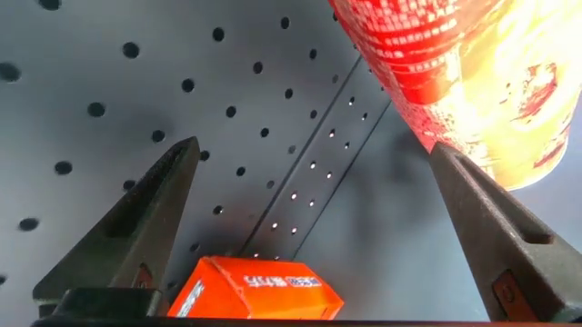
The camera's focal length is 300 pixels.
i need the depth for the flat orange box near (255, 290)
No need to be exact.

14 cm.

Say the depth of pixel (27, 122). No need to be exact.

10 cm.

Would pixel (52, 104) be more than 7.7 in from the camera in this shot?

No.

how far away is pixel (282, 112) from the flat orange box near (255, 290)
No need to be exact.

10 cm.

